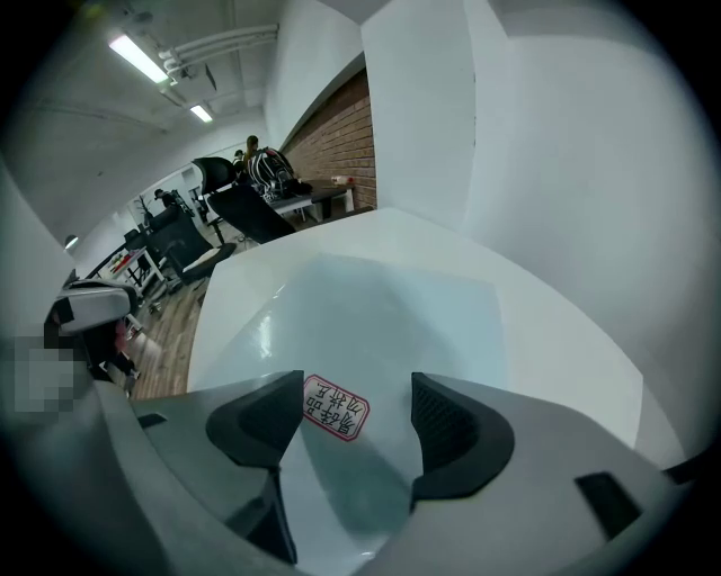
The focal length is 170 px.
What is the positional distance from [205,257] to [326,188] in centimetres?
130.8

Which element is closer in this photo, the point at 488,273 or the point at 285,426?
the point at 285,426

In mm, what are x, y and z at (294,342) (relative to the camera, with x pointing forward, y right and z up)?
(205, -83, -68)

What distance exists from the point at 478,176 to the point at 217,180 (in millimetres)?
975

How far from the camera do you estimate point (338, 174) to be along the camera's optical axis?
1.306 metres

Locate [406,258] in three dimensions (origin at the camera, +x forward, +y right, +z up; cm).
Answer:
(32.8, 9.3, 6.2)

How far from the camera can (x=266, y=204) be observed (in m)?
0.919

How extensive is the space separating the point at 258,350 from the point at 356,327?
5.65 inches

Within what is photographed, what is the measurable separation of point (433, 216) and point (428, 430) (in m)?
0.505

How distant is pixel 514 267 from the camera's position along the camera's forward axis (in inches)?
11.08

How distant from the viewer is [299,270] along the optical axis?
0.331m

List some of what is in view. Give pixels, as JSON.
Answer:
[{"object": "red-edged sticker", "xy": [336, 407]}]

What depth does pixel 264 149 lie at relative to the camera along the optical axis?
98.7 centimetres

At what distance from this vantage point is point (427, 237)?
1.272 ft

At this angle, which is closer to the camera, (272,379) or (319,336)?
(272,379)

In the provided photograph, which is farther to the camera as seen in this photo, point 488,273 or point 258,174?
point 258,174

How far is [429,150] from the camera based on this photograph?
1.138 ft

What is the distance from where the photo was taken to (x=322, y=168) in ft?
5.062
